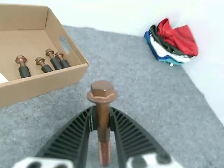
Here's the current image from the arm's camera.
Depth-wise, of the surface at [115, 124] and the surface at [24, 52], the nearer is the surface at [115, 124].
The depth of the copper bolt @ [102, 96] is 4.4 in.
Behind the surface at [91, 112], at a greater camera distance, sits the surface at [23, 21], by 10.1 in.
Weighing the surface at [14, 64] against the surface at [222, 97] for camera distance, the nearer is the surface at [14, 64].
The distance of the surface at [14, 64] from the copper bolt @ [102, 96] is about 11.7 in.
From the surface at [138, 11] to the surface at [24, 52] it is 15.9 in.
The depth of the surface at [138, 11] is 22.3 in.
